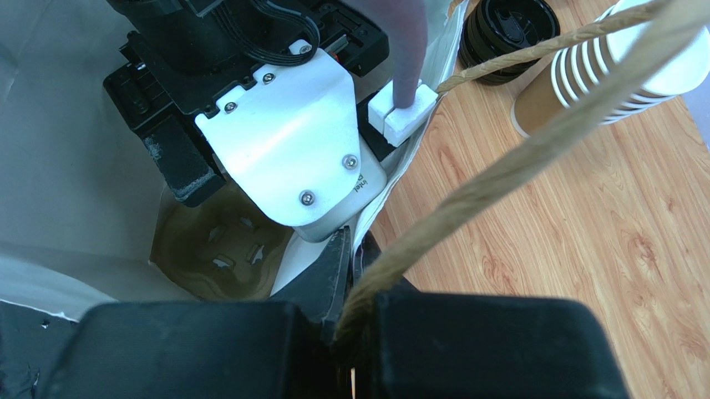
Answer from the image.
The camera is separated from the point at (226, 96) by 15.6 cm.
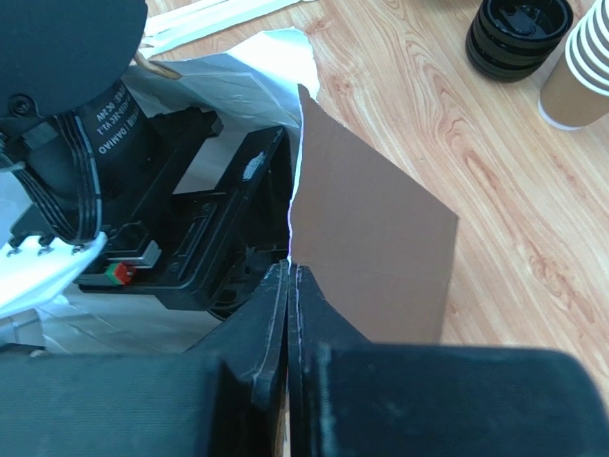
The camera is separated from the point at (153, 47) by 54.6 cm.
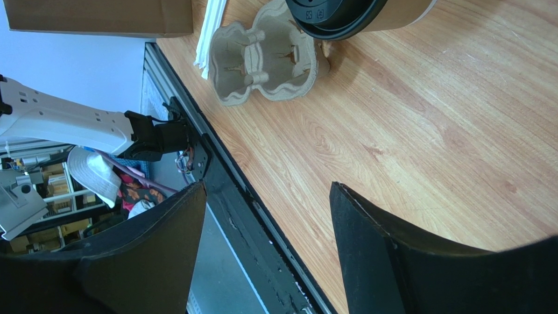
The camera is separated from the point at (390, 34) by 26.6 cm.
